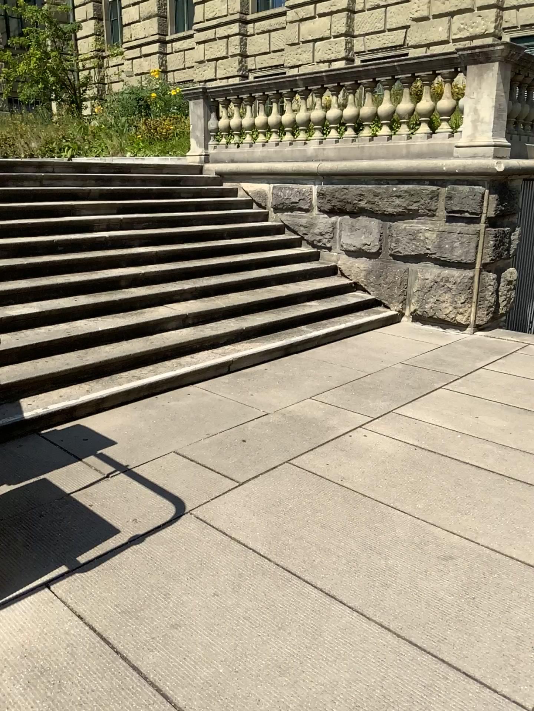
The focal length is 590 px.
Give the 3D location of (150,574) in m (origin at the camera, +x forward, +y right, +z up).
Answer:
(2.43, -0.48, -0.93)

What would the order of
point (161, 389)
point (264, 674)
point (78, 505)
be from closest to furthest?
point (264, 674) → point (78, 505) → point (161, 389)

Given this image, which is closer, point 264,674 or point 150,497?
point 264,674

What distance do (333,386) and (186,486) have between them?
6.21ft

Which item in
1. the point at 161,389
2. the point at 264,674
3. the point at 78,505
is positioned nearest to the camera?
the point at 264,674

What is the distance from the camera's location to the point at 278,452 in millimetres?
3561

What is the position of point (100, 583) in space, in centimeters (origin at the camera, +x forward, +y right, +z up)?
(238, -67, -95)

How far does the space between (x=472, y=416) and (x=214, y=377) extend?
2043 millimetres

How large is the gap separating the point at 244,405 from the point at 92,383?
3.90 feet

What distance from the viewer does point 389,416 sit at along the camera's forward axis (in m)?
4.11

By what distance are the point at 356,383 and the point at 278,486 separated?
180 centimetres

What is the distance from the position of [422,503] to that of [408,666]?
1.10 metres

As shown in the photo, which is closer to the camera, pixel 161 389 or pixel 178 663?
pixel 178 663

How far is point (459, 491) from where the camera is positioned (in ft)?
10.2

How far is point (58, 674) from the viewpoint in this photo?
1944 mm

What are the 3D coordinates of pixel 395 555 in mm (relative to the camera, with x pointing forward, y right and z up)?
(2566, 560, -902)

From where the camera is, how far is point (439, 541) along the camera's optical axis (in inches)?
105

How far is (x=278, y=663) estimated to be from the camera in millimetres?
1987

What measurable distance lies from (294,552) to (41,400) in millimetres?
2420

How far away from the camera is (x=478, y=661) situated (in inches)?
79.5

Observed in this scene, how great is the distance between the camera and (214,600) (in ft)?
7.49

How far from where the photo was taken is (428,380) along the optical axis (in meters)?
4.78
